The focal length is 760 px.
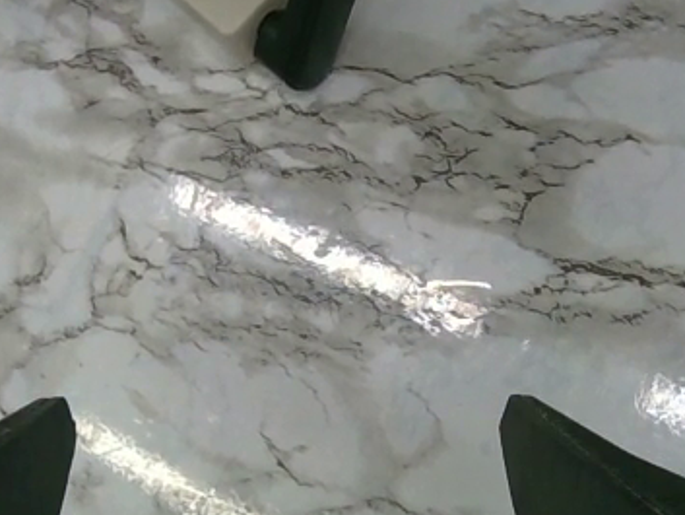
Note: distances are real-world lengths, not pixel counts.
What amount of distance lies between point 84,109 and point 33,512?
257mm

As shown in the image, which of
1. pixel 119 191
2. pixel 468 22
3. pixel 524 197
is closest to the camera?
pixel 524 197

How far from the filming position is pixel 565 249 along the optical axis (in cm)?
27.5

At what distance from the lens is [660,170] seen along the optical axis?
0.892ft

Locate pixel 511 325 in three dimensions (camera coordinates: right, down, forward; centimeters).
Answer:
(6.0, 2.5, 27.4)

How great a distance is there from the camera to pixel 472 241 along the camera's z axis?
0.284m

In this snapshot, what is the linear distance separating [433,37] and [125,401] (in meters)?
0.192

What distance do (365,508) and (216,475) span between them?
61 mm

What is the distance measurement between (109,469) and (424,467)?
0.426 feet

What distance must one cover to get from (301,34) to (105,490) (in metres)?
0.197

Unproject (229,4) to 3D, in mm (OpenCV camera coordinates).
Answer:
(-46, -103, 318)

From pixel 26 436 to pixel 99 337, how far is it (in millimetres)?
204

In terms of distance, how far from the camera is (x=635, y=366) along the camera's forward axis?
0.851 feet

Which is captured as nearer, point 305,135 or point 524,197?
point 524,197

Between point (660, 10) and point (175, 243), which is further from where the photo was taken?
point (175, 243)

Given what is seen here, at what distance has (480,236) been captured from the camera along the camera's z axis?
284mm

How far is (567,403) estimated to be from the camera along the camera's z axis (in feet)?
0.861

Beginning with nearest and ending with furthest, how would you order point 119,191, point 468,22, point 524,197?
point 524,197, point 468,22, point 119,191

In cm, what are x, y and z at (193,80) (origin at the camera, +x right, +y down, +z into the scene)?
(-6.5, -7.6, 33.4)

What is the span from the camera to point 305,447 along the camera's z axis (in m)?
0.284

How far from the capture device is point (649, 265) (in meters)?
0.266

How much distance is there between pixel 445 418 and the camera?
27.2 centimetres

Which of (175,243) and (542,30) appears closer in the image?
(542,30)
